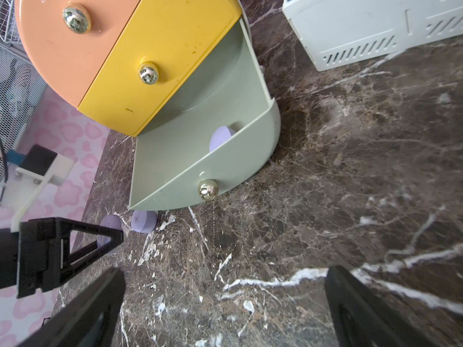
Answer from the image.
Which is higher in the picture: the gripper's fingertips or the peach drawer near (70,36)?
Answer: the peach drawer near (70,36)
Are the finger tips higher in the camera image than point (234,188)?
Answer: no
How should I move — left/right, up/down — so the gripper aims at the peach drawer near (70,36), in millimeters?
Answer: left by 150 mm, then up by 97 mm
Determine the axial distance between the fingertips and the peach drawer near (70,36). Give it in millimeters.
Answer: roughly 171 mm
